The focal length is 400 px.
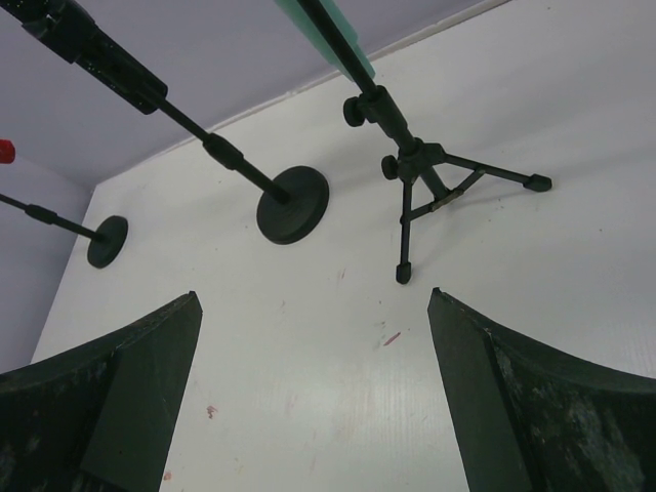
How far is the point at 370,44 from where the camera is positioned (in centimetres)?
56.8

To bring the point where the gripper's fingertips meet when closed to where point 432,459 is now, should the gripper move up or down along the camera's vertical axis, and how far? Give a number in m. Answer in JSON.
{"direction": "down", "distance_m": 0.152}

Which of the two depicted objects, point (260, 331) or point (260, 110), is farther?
point (260, 110)

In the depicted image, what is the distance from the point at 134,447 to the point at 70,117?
0.845 meters

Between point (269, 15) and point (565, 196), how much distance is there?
439 millimetres

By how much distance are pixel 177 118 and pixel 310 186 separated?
0.177 metres

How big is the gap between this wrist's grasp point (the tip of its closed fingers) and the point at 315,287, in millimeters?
313

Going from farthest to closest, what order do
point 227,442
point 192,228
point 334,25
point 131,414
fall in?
point 192,228 → point 227,442 → point 334,25 → point 131,414

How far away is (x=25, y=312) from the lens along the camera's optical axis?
2.691 feet

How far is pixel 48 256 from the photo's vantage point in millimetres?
876

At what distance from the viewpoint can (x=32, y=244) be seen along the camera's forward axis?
0.855 meters

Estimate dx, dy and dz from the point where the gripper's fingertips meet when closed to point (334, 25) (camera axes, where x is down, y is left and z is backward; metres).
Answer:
(-0.153, -0.008, -0.089)

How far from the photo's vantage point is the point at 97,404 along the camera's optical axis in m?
0.082

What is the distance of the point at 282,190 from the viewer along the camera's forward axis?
1.663ft

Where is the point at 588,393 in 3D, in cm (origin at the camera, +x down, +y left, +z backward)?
(2.1, -3.8, -5.9)

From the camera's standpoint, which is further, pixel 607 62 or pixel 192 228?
pixel 192 228

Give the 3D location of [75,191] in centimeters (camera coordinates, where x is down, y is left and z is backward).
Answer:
(-13.6, 60.8, -94.8)

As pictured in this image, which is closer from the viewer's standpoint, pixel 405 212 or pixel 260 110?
pixel 405 212

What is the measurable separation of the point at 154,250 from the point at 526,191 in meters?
0.580

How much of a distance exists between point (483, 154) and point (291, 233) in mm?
235

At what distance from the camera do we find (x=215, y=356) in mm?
505

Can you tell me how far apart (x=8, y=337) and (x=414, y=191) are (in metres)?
0.849

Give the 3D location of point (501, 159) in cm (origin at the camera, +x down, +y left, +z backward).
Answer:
(-8.8, -16.8, -39.5)

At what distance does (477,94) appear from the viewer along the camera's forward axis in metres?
0.442

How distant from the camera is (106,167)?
89.4 cm

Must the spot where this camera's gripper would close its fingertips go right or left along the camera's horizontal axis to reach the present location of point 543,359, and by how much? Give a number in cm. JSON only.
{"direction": "right", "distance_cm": 5.1}

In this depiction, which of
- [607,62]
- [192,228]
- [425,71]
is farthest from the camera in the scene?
[192,228]
